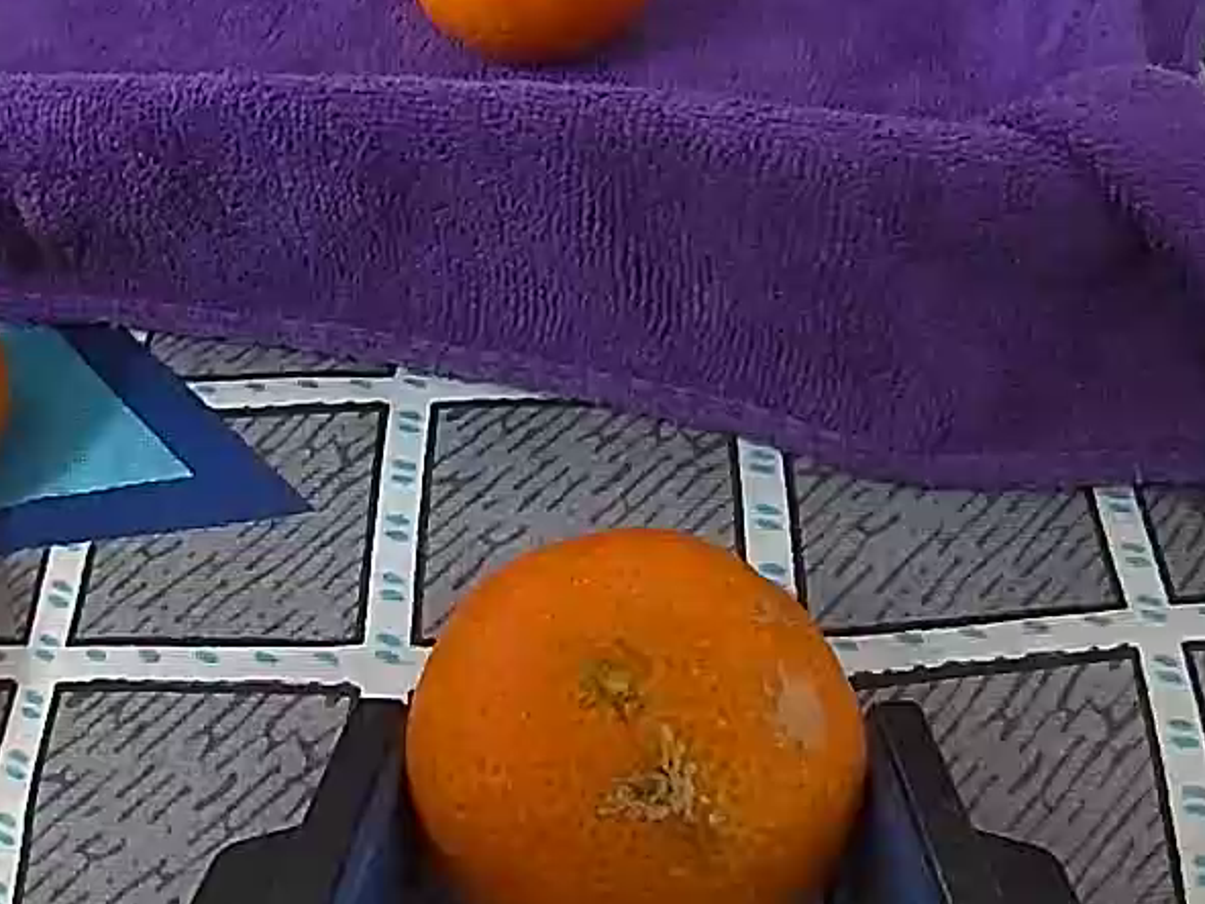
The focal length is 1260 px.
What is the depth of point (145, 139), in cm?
14.4
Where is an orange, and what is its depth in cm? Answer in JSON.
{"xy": [629, 717], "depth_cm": 9.8}
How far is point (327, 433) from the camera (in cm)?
15.5
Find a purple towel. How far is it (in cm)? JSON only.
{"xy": [912, 192], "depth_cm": 13.1}
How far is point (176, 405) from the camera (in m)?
0.16
